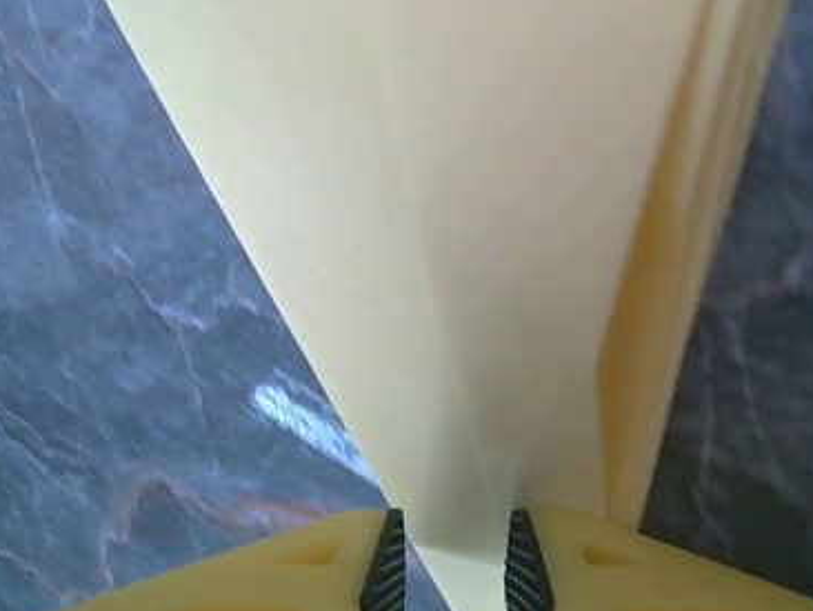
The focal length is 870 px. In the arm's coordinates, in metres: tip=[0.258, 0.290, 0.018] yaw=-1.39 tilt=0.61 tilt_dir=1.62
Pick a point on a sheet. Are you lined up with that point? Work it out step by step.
Sheet: pixel (518, 27)
Spot straight below the gripper: (480, 528)
Offset right in the image ≈ 0.003 m
Offset up in the image ≈ 0.055 m
Image right, in the arm's axes = (cos(yaw), sin(yaw)) = (cos(-1.39), sin(-1.39)) = (0.180, -0.984)
Image up, in the arm's axes = (-sin(yaw), cos(yaw)) = (0.984, 0.180)
Move = offset right × image right + offset up × image up = 0.003 × (0.180, -0.984) + 0.055 × (0.984, 0.180) = (0.055, 0.007) m
Target = tip + move = (0.258, 0.290) + (0.055, 0.007) = (0.313, 0.297) m
Length of the move = √(0.055² + 0.007²) = 0.055 m
Lined up (within 0.02 m)? 0.055 ≥ 0.02, so no
